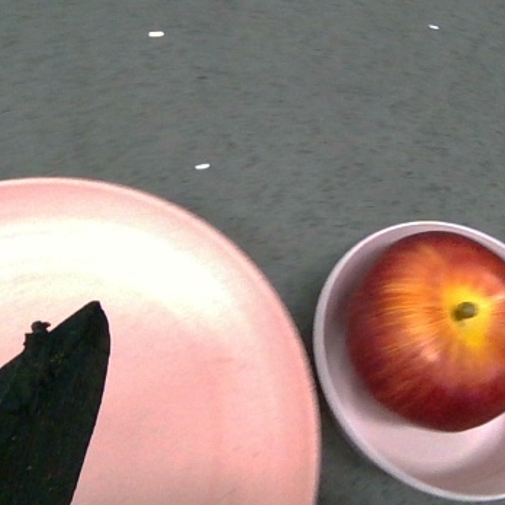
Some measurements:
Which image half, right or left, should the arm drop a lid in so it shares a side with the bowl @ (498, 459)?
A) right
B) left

A

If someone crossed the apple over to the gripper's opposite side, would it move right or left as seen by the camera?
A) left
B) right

A

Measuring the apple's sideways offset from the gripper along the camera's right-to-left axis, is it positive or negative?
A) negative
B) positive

A

